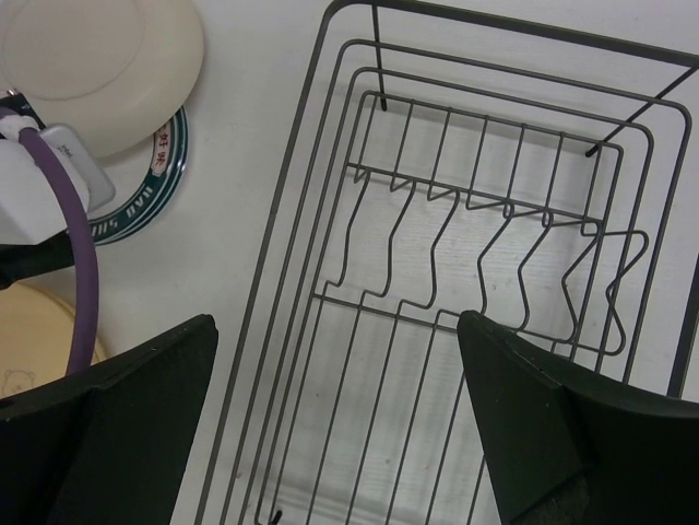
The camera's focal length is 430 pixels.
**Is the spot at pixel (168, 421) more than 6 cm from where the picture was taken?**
Yes.

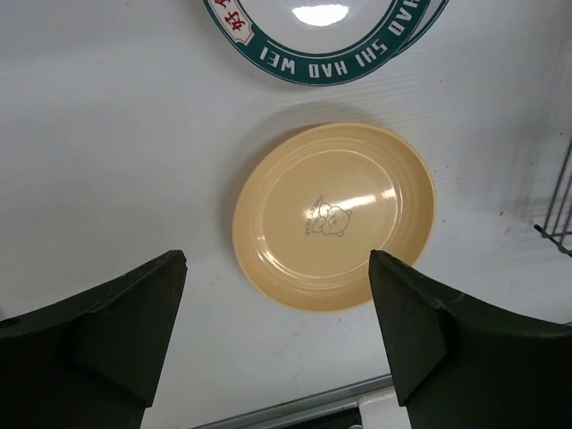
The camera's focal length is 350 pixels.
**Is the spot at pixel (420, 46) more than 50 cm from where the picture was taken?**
No.

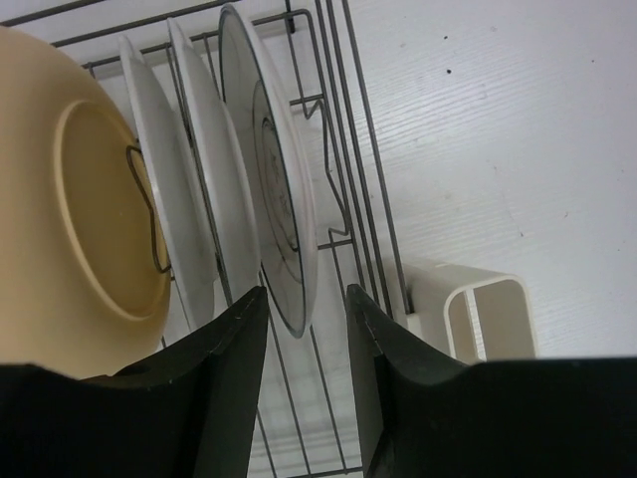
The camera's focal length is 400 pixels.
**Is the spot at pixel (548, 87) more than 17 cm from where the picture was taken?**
Yes.

